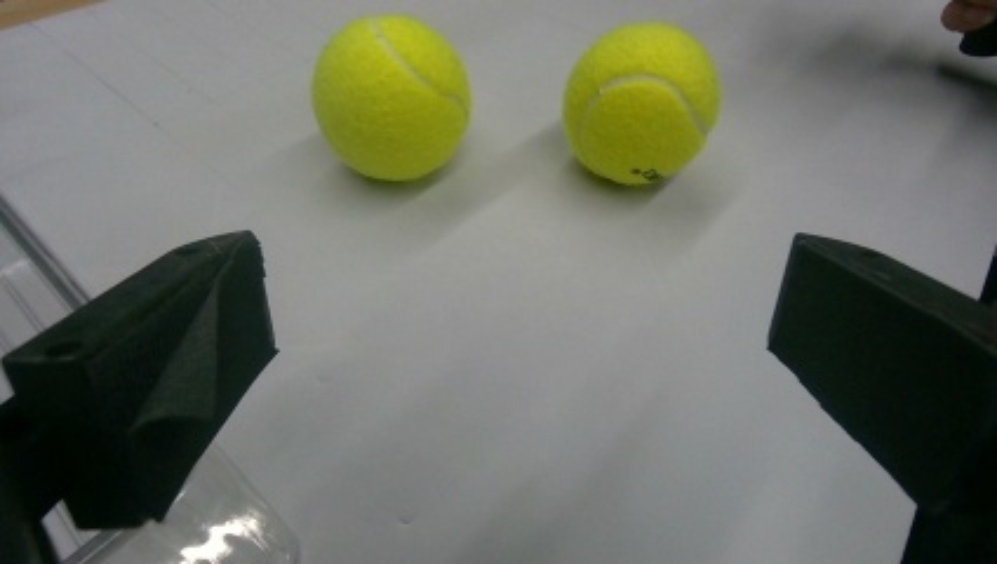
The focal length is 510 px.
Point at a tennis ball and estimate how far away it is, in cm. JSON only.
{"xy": [389, 81], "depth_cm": 19.0}
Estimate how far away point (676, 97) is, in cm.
19.6
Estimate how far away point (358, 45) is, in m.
0.191
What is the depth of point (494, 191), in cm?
23.4
